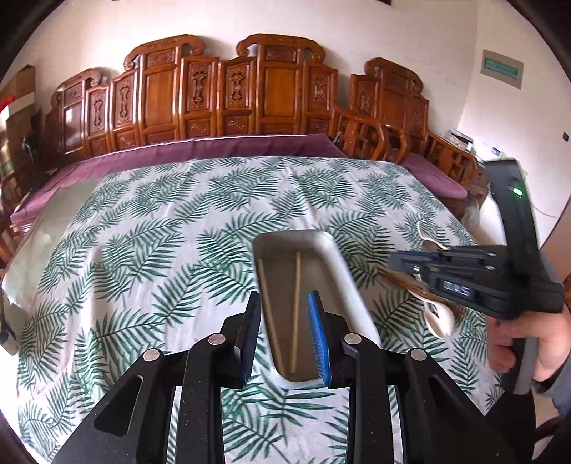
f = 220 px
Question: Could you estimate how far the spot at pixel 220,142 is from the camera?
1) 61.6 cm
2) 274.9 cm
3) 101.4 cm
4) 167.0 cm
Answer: 3) 101.4 cm

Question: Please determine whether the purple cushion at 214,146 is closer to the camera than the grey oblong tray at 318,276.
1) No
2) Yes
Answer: 1) No

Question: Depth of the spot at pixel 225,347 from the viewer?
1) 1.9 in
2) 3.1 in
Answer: 2) 3.1 in

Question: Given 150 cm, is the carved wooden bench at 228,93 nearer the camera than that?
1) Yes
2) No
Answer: 1) Yes

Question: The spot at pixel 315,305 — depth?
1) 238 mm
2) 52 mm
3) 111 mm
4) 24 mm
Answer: 3) 111 mm

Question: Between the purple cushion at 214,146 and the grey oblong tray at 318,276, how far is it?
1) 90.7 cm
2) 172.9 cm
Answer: 1) 90.7 cm

